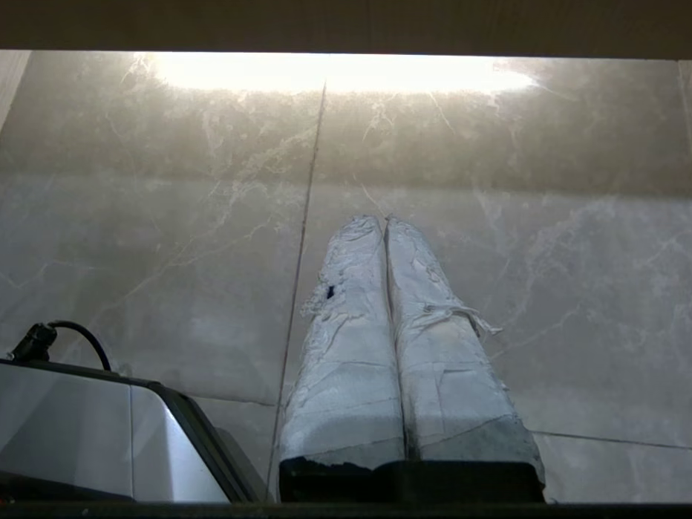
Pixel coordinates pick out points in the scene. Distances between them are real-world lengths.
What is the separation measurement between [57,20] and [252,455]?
1.915ft

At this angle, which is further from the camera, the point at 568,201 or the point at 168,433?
the point at 568,201

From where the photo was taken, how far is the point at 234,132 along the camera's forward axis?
0.771 metres

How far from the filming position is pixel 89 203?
74.1 cm

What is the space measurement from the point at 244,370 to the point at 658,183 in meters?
0.661

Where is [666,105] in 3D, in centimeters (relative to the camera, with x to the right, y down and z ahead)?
(50.6, -24.3, 75.4)

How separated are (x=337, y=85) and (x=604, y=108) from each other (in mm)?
430

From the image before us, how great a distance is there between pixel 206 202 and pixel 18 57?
467 millimetres

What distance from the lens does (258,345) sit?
661 mm

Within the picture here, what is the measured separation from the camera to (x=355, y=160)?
742mm

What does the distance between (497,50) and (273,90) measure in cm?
38.8

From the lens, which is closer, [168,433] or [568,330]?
[168,433]

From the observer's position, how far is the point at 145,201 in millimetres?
737

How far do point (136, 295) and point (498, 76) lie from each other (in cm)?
66.5

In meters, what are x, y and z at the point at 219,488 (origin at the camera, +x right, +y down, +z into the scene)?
(-0.109, 0.197, 0.407)

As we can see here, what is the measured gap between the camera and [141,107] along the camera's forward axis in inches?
31.53

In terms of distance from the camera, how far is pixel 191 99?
799 millimetres

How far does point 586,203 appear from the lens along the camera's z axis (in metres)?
0.706

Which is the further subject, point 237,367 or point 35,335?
point 237,367

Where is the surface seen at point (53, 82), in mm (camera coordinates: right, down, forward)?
(-520, -315, 833)

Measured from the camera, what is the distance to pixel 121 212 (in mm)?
733
